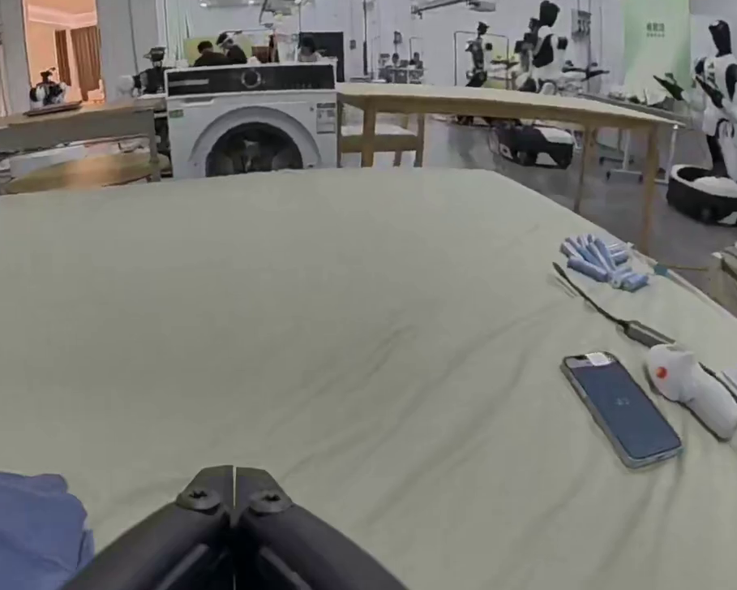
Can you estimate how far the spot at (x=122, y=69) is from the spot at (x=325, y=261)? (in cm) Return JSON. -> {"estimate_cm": 615.5}
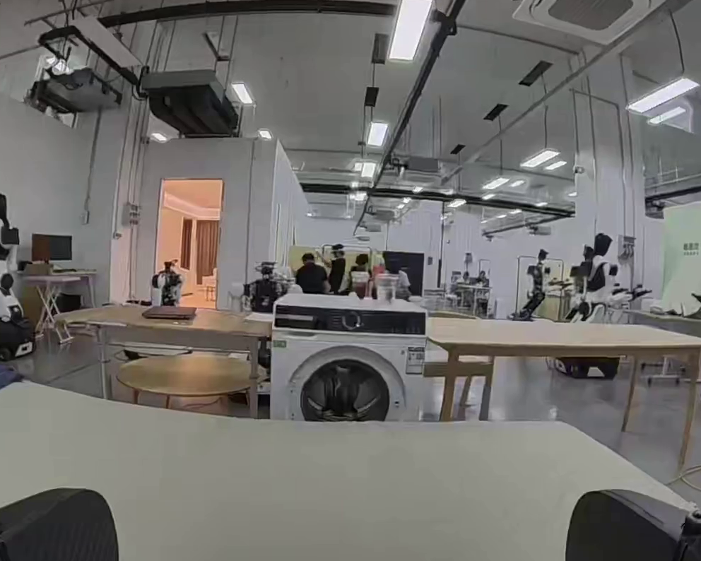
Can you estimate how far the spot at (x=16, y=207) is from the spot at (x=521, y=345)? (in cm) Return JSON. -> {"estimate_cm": 578.3}
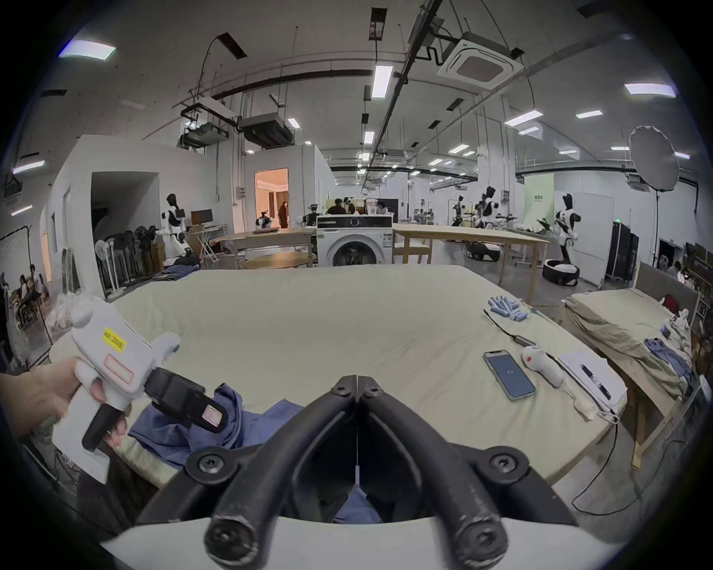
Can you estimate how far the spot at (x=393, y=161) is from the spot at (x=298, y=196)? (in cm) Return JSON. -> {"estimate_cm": 381.7}
